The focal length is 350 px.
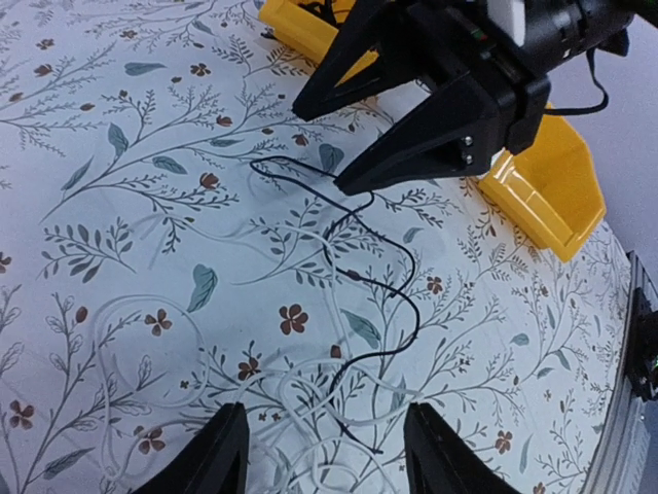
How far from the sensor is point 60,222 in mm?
148

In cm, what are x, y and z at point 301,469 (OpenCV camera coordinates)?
(-1.2, 10.8, 14.3)

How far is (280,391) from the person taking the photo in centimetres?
15.6

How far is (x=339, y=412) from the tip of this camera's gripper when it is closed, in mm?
79

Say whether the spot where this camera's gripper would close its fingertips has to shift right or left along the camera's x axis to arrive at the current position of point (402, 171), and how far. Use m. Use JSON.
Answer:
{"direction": "right", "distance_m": 0.037}

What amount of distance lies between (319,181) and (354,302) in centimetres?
8.4

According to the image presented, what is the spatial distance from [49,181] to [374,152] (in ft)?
0.581

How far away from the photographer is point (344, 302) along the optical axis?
0.643ft

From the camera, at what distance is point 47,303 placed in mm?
129

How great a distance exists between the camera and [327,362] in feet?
0.573

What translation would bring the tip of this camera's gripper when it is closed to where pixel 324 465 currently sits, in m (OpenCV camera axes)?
(-0.001, 0.057, 0.054)

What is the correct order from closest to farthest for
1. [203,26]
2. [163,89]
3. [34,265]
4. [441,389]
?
[34,265] < [441,389] < [163,89] < [203,26]

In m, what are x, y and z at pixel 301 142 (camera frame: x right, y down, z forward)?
(-0.017, -0.071, 0.242)

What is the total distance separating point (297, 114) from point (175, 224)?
89mm

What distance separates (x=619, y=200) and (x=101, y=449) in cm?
73.1

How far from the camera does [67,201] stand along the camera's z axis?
15.4 cm

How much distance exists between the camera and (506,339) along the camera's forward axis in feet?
0.770

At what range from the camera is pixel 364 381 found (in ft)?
0.584

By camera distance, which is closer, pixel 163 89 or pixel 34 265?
pixel 34 265

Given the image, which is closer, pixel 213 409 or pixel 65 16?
pixel 213 409

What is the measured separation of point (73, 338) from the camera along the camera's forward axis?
0.128 metres

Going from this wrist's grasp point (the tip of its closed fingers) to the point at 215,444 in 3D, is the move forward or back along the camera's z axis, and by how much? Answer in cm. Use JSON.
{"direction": "back", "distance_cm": 2.5}

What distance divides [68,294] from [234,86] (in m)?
0.187

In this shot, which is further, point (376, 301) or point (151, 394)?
point (376, 301)

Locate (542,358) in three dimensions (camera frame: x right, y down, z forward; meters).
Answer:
(0.180, 0.097, 0.243)

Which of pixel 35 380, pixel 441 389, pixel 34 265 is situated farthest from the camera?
pixel 441 389

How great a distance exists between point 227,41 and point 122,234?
0.205m
